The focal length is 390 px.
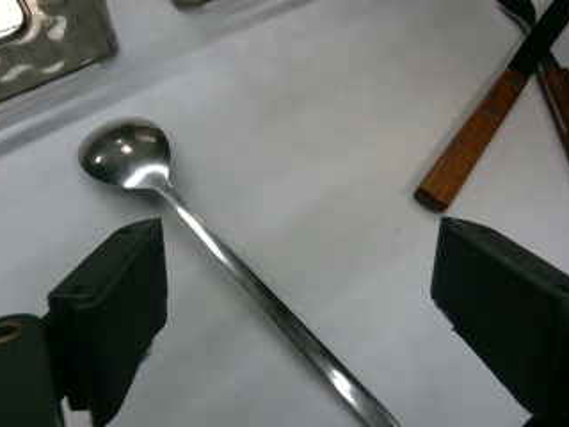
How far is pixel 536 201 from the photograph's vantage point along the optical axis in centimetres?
19.2

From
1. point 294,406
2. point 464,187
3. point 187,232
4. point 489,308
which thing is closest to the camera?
point 489,308

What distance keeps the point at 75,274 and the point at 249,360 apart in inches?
3.72

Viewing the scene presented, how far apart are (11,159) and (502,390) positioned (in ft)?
0.75

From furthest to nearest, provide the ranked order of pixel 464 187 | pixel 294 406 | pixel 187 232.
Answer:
pixel 464 187, pixel 187 232, pixel 294 406

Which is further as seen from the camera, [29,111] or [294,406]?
[29,111]

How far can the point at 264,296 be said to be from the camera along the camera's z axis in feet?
0.52

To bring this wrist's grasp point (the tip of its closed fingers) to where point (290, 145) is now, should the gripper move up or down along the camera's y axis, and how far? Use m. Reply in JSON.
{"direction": "up", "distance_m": 0.041}

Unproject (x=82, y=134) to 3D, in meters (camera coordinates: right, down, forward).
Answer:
(-0.094, -0.037, 0.175)

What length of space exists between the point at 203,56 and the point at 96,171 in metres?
0.09

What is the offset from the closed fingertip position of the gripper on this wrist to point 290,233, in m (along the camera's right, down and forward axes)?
(-0.003, 0.001, 0.056)

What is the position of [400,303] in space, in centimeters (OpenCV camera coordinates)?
(4.9, 3.8, 16.4)

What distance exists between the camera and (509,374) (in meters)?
0.07

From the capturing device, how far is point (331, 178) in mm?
184

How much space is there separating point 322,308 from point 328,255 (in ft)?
0.08

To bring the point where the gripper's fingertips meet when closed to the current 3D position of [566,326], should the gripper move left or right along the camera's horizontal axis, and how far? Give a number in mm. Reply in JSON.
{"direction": "right", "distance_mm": 39}

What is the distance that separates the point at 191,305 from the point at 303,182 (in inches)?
2.92

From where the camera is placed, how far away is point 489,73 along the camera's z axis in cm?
22.2

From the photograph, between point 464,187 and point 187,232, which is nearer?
point 187,232

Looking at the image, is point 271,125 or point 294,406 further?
point 271,125

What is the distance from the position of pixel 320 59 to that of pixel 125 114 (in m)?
0.11

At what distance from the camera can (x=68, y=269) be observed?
0.15m

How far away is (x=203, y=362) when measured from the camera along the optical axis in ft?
0.48

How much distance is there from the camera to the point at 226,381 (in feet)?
0.47

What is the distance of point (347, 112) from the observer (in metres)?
0.20

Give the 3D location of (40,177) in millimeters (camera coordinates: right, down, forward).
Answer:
(-107, -16, 165)

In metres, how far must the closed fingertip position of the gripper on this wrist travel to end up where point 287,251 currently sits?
0.05
